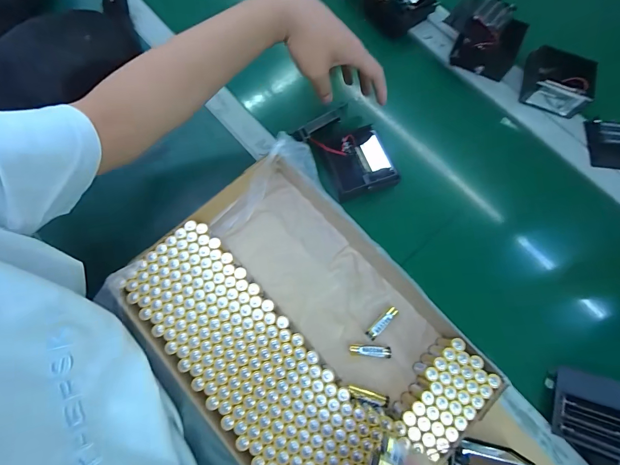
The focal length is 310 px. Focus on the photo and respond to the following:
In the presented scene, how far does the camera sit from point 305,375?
1.077ft

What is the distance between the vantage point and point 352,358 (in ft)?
1.22

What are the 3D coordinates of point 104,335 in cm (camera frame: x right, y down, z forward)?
(-18.2, 9.1, 27.4)

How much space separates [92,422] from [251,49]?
1.225ft

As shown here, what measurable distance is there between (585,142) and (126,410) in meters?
0.68

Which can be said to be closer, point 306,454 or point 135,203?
point 306,454

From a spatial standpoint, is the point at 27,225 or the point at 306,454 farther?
the point at 306,454

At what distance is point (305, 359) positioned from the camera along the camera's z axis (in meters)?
0.33

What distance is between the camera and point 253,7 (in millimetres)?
321

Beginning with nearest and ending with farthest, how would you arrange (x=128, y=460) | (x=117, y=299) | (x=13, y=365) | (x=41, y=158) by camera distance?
(x=13, y=365) → (x=128, y=460) → (x=41, y=158) → (x=117, y=299)

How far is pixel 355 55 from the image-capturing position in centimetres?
35.4

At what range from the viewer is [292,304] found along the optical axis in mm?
393

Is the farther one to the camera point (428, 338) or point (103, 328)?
point (428, 338)

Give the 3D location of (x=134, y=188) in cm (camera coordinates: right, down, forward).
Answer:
(-25.9, -6.5, 45.5)

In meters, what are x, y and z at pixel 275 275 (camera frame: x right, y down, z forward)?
(-0.046, 0.056, 0.404)

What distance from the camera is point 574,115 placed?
485mm

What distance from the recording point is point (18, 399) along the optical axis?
18.6 centimetres

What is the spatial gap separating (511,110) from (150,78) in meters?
0.53

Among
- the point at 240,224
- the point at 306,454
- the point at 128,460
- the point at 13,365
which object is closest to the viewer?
the point at 13,365

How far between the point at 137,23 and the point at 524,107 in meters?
0.67

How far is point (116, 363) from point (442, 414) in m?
0.32

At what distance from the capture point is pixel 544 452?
1.159 feet

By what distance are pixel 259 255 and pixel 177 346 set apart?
142 mm
